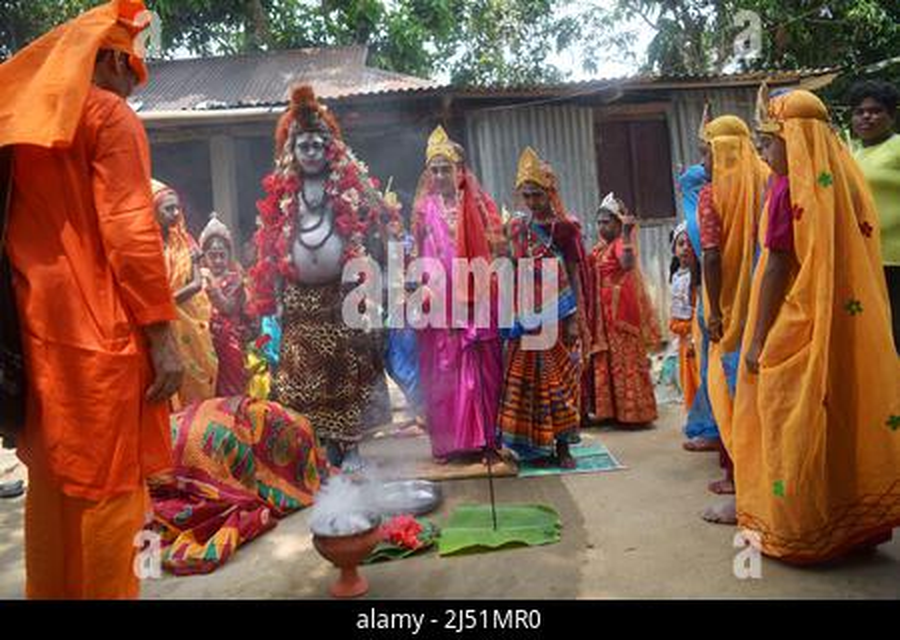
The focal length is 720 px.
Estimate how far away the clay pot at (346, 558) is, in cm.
299.6
